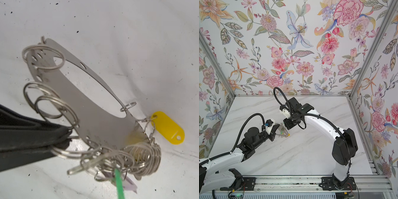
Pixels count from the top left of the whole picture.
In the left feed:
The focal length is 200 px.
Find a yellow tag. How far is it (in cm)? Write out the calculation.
Position in the image: (168, 127)
Edges: (152, 114), (182, 141)
Size in the image = √((182 − 152)² + (141 − 114)²) = 40 px
Real size ≈ 5.0 cm
Distance from the camera = focal length × real size / size in the image = 200 × 5.0 / 40 = 25.0 cm
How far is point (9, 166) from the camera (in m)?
0.085
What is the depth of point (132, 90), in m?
0.273
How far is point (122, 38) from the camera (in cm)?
27.8
